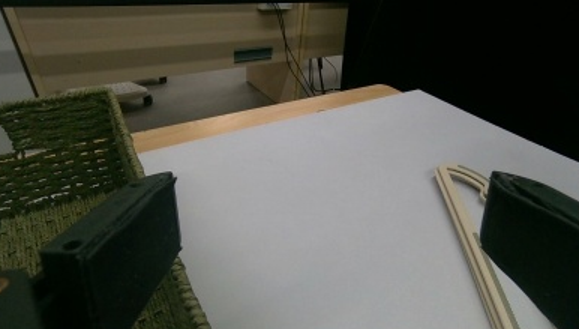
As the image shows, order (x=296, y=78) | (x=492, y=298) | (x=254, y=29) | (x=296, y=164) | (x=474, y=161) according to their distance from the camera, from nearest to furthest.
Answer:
(x=492, y=298) → (x=296, y=164) → (x=474, y=161) → (x=254, y=29) → (x=296, y=78)

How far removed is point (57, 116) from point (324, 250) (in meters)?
0.29

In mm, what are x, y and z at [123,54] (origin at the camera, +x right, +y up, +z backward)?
(-665, 440, -1306)

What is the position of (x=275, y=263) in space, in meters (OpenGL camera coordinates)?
(-0.013, -0.094, -0.309)

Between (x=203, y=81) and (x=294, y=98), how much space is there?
0.72m

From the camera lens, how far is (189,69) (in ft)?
4.85

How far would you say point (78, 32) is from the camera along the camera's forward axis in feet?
3.90

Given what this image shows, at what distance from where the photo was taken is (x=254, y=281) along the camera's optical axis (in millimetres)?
291

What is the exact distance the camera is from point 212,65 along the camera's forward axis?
152.1 cm

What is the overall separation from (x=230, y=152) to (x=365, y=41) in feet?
3.70

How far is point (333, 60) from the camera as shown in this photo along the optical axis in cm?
228.2

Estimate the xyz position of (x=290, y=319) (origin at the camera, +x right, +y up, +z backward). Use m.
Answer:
(0.001, -0.126, -0.265)

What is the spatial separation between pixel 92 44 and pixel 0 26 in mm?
258

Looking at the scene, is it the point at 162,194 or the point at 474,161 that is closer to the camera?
the point at 162,194

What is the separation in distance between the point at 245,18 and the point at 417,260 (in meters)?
1.43

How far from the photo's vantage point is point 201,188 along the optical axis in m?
0.39

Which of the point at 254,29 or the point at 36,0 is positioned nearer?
the point at 36,0

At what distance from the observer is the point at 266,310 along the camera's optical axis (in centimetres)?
26.9

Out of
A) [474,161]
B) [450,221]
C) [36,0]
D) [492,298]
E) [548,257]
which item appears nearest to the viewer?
[548,257]

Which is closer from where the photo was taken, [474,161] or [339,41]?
[474,161]

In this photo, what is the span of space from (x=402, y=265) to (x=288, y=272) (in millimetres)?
115

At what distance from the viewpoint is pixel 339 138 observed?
1.698ft

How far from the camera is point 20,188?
32.3 centimetres
